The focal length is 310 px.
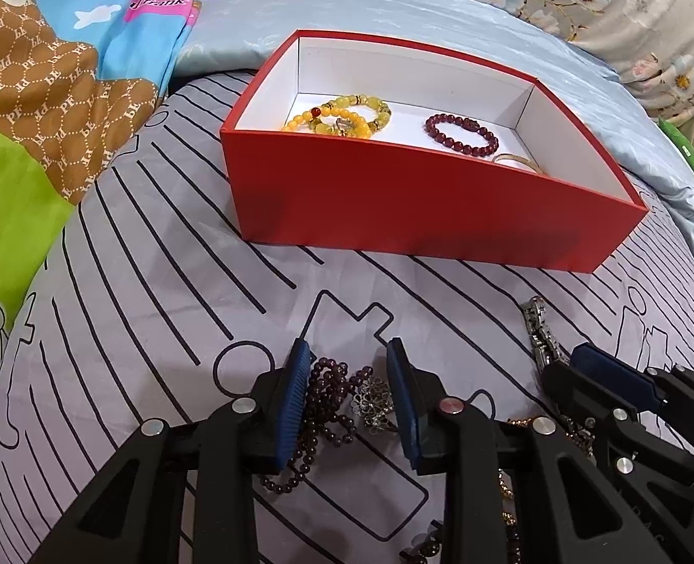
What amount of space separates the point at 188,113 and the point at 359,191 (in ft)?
0.66

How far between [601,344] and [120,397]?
257mm

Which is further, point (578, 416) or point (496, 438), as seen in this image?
point (578, 416)

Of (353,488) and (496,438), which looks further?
(353,488)

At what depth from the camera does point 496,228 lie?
5.39 inches

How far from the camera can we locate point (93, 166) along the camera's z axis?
0.20 m

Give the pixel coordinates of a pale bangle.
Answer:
(519,159)

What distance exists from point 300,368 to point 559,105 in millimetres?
278

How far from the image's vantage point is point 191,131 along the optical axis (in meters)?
0.20

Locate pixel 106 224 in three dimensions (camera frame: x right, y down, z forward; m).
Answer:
(-0.146, -0.033, 0.147)

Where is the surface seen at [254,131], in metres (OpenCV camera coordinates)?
(-0.034, -0.054, 0.100)

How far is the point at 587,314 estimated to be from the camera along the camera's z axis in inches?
5.94

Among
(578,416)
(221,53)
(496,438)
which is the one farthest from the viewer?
(221,53)

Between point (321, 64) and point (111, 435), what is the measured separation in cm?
29.6

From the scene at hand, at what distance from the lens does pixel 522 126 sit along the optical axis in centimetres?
24.7

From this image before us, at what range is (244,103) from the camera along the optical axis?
0.387 ft

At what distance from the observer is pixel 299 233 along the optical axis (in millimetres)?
147

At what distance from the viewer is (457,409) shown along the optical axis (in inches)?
2.96
